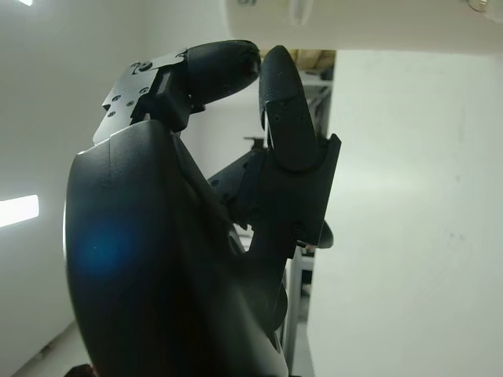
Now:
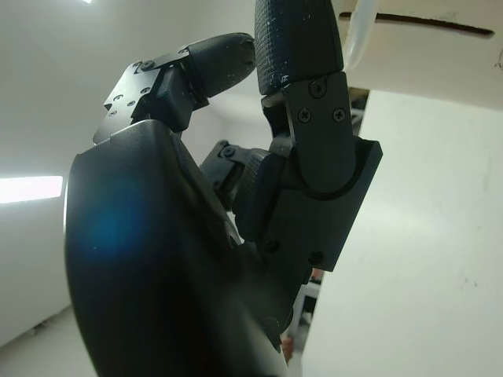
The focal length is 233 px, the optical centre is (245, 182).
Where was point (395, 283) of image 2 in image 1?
[383, 245]
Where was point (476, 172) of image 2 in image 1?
[449, 121]
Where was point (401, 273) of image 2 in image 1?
[387, 235]
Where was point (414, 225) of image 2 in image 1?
[393, 185]
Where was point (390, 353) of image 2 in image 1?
[387, 315]
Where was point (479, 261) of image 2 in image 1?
[463, 213]
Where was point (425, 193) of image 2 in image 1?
[400, 152]
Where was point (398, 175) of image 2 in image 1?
[371, 138]
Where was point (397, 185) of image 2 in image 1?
[372, 148]
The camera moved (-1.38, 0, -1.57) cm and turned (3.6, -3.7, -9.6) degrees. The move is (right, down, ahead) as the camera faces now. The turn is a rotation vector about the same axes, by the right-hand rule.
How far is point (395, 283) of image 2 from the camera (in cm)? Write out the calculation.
Same point in image 1: (383, 245)
Lens distortion: small
Without the rotation = (383, 245) rotated by (-3.6, 3.7, 9.6) degrees = (393, 289)
Shift in y = 289 - 283 = 6 px, too small to triangulate
Depth by eye ≈ 26.2 cm
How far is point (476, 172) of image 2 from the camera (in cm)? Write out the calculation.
Same point in image 1: (449, 121)
Lens distortion: small
Without the rotation = (449, 121) rotated by (-3.6, 3.7, 9.6) degrees = (482, 171)
Shift in x = 482 - 476 = 6 px, too small to triangulate
Depth by eye ≈ 17.8 cm
